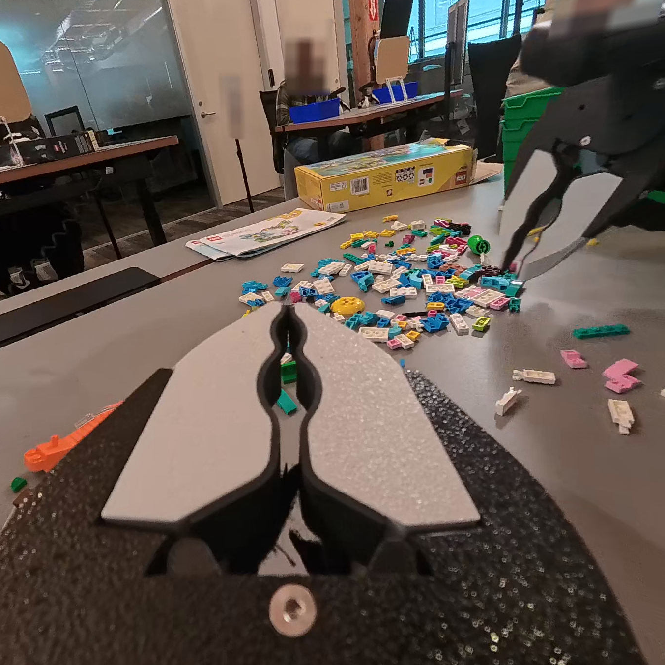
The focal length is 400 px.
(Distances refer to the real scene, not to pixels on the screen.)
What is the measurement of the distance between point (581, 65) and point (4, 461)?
0.410 meters

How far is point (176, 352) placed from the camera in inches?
13.23

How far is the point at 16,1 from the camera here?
265.9 cm

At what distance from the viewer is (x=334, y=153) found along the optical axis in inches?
111.88

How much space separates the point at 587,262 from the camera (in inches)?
15.87

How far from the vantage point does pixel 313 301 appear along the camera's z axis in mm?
398

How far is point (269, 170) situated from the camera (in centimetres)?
455.9

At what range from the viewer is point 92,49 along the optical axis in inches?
120.83

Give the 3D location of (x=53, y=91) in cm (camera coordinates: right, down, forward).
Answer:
(-225.6, -194.5, 295.2)

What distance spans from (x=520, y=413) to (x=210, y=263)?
1.404 ft

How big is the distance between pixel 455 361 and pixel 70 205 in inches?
65.67

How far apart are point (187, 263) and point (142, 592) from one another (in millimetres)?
547

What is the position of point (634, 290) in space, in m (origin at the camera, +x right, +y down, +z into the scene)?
(0.238, -0.034, 0.348)

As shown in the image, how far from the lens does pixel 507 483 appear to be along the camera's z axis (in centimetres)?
7.4

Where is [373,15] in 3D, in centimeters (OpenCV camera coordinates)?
(30.8, -260.9, 333.3)

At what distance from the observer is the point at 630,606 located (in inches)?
6.05
